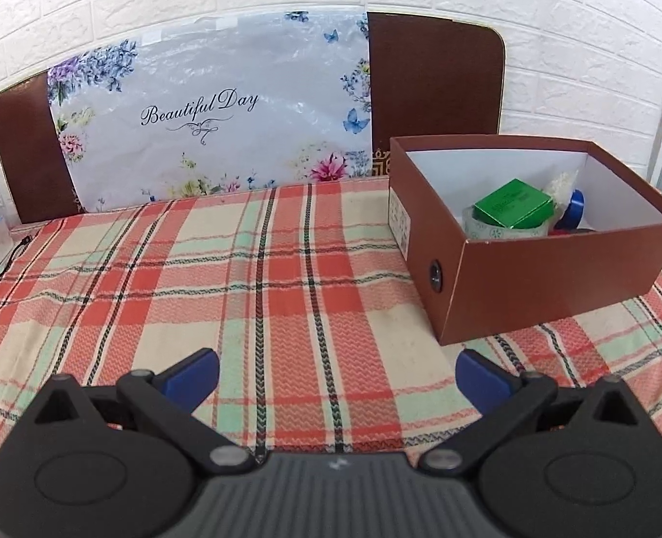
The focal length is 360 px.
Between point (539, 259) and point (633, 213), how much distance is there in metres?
0.231

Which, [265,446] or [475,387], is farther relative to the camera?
[265,446]

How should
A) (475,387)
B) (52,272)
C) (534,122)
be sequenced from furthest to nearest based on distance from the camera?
1. (534,122)
2. (52,272)
3. (475,387)

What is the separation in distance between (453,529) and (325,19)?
505 mm

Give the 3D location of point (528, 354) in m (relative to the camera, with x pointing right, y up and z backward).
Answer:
(0.158, -0.069, -0.254)

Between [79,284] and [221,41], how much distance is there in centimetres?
35.0

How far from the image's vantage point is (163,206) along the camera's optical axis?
18.90 inches

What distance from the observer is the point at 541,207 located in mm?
293

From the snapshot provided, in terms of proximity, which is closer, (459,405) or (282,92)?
(459,405)

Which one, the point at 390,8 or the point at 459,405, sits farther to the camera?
the point at 390,8

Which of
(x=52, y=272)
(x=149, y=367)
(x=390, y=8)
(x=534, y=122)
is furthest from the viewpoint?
(x=534, y=122)

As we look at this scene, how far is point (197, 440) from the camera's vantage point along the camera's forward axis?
6.3 cm

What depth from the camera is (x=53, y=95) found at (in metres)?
0.380

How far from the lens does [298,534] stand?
4.0cm

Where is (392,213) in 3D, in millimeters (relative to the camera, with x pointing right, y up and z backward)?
(66, 60, -387)

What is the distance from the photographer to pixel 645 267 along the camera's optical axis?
26.2cm

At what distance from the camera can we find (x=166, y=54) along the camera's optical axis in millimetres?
388

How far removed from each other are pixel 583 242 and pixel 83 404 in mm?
293

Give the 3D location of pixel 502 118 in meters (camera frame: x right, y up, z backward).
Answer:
(0.282, 0.248, -0.514)

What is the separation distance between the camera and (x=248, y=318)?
30.5 centimetres

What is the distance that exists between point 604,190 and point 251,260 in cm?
43.8

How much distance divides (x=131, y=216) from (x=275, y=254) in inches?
9.98

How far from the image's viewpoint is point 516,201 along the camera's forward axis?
0.314 m
